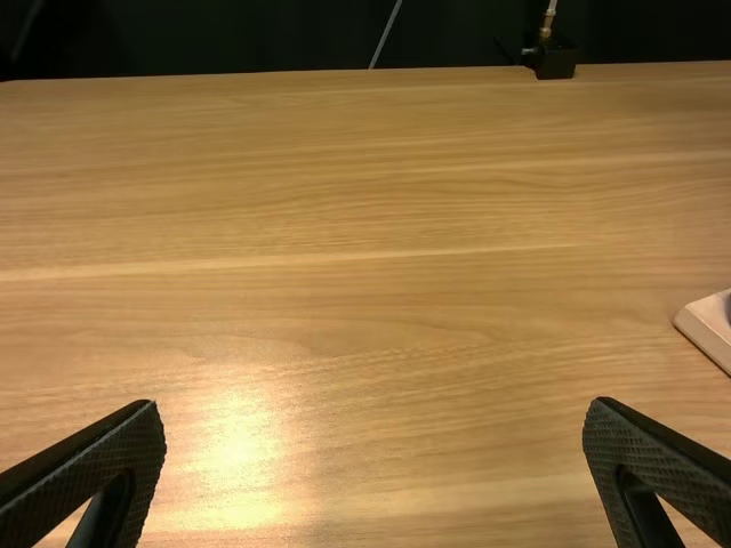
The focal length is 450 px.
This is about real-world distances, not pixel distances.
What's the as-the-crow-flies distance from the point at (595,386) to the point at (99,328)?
28.4 centimeters
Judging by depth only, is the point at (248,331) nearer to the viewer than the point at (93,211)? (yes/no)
Yes
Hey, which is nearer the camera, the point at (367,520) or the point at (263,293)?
The point at (367,520)
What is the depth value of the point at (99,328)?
26.4 centimeters
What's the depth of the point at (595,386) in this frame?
23.6 centimeters
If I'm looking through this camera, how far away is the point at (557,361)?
24.8 centimeters
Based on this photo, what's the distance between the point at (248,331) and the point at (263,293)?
3.1 centimeters
